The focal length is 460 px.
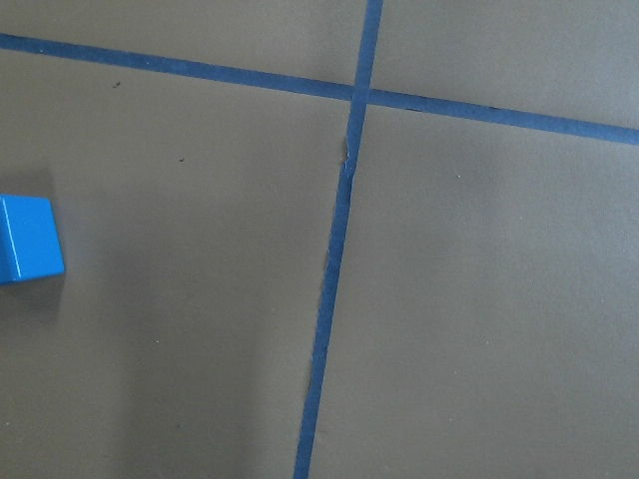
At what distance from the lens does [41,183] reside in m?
0.30

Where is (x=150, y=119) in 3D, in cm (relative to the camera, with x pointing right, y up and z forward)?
(-11.2, 7.8, 30.4)

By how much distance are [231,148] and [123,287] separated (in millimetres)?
117

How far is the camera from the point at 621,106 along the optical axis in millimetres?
307

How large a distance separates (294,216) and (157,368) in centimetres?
13.7

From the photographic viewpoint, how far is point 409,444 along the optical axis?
0.31 meters

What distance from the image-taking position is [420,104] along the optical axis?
30.6 cm

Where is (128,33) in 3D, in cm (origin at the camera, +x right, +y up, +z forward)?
(-12.6, 13.5, 30.3)

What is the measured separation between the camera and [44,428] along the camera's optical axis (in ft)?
1.01

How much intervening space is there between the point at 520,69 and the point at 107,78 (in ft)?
0.90

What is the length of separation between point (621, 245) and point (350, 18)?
23.6cm

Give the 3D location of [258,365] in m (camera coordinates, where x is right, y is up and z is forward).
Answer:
(-0.042, -0.086, 0.309)

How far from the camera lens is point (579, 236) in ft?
1.01

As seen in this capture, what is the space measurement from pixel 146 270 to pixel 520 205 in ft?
0.83

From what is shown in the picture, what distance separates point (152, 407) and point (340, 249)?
165mm

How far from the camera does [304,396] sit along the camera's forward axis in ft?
1.02

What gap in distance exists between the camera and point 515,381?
0.31m

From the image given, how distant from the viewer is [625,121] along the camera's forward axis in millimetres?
308
